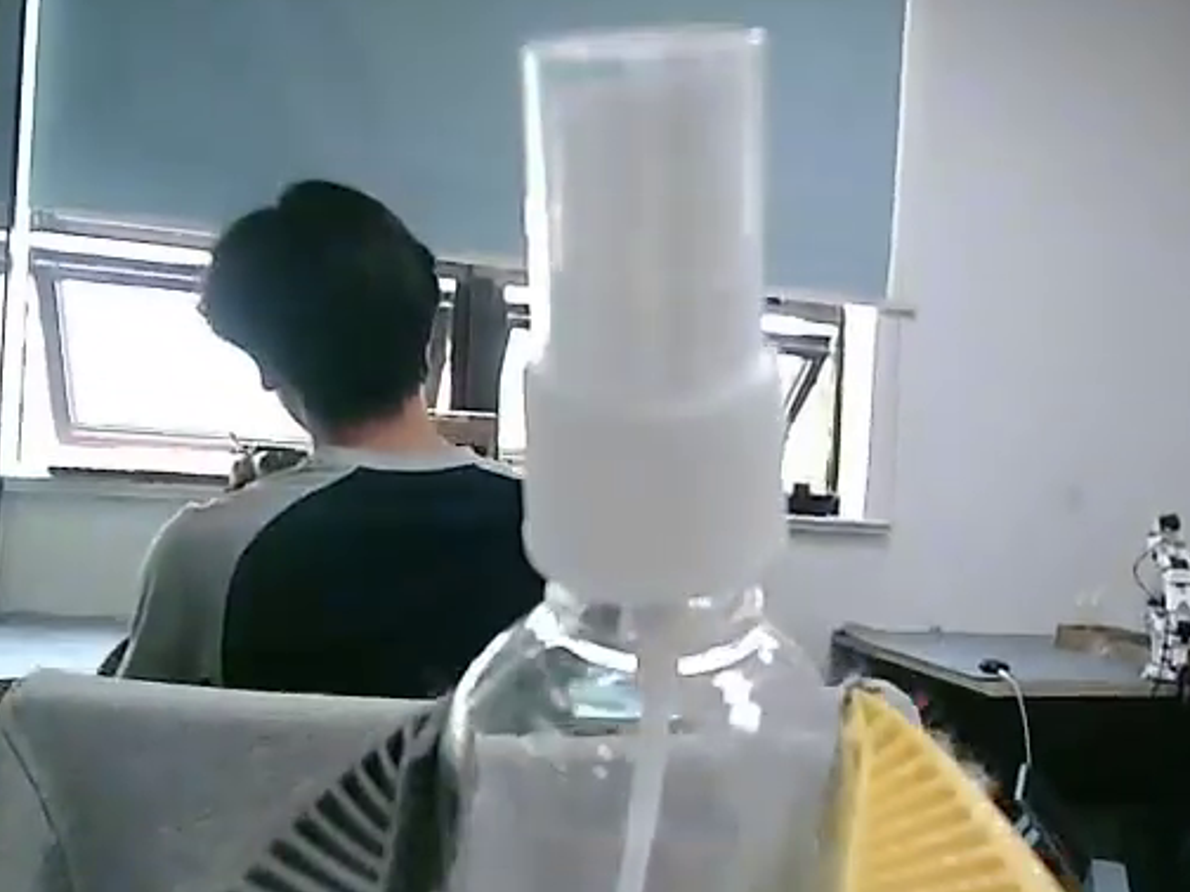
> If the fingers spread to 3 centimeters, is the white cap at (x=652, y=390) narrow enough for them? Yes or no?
yes
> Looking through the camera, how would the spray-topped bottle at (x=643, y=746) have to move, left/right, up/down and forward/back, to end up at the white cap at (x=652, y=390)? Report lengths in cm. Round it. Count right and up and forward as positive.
[0, 3, -1]
